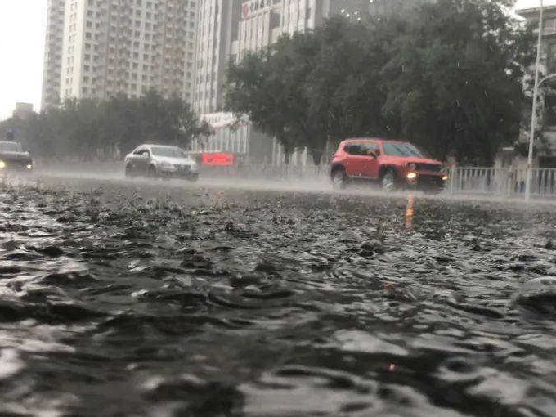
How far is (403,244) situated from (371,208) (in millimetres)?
6220

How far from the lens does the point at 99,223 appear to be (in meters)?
5.71

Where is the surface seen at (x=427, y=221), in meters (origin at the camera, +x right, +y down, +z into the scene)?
(1.66, 0.15, 7.75)

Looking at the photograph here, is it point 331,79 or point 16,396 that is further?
point 331,79

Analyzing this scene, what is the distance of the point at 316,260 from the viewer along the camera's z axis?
361cm

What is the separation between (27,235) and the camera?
4.55 meters

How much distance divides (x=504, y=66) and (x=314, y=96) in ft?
33.8

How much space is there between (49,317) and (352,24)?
4014cm

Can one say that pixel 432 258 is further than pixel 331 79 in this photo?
No

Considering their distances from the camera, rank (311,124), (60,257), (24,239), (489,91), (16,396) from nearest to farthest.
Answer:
(16,396), (60,257), (24,239), (489,91), (311,124)

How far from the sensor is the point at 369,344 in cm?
179

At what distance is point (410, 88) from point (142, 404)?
111 ft

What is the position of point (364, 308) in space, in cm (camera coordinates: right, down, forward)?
(28, 33, 232)

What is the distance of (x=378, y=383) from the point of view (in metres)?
1.45

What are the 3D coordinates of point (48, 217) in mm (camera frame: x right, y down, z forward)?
(-1958, 71, 6268)

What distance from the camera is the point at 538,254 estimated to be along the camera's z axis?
423 cm

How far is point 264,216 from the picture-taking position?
304 inches

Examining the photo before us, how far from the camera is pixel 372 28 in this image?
3962 centimetres

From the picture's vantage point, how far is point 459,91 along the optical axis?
33.1 metres

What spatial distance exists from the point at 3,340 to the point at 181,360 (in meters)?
0.46

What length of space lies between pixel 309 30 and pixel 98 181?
2376 centimetres

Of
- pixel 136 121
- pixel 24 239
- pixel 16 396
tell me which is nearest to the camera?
pixel 16 396

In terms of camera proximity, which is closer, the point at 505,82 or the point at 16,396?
the point at 16,396
